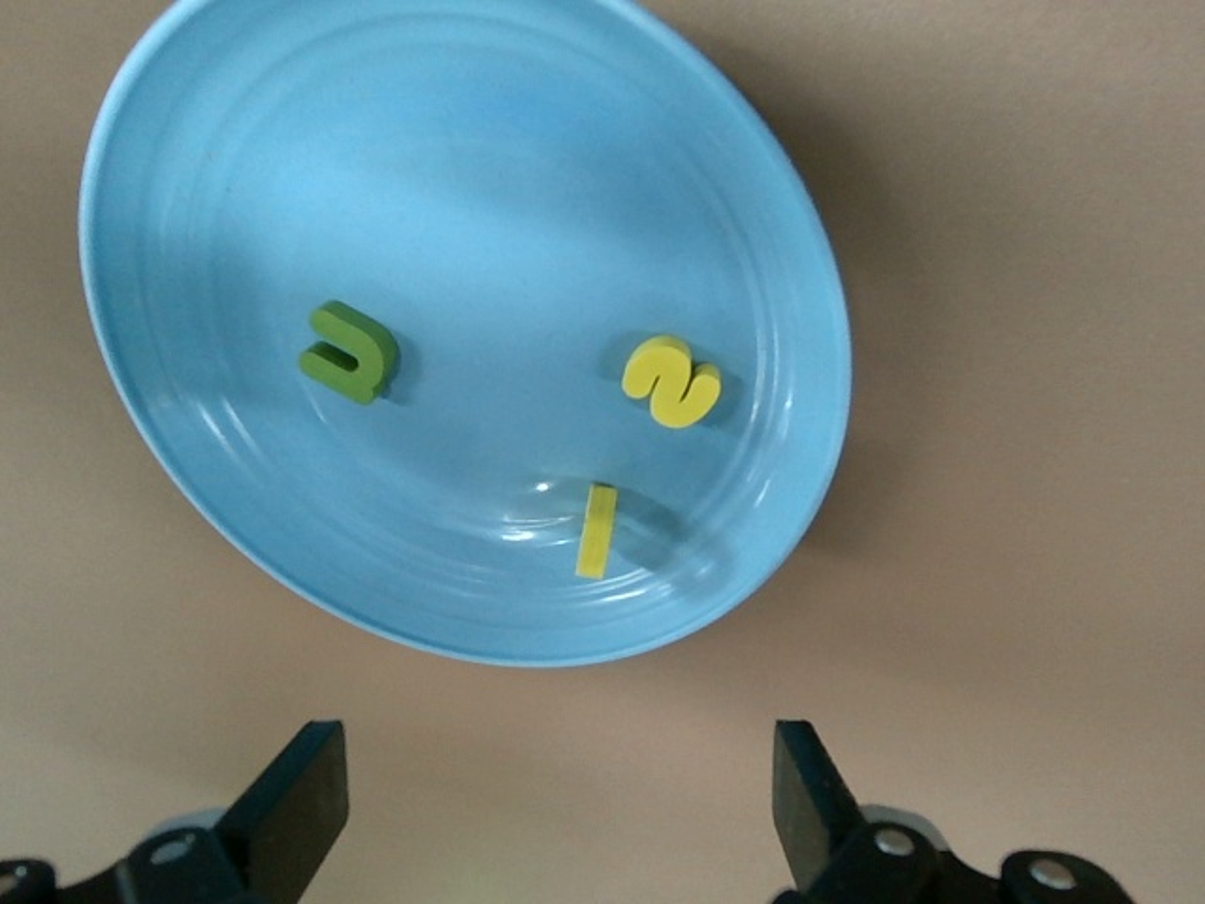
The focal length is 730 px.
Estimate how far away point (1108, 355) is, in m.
0.181
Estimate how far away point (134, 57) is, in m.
0.152
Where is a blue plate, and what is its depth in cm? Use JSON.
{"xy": [530, 183], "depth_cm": 17.6}
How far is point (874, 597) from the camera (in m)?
0.234
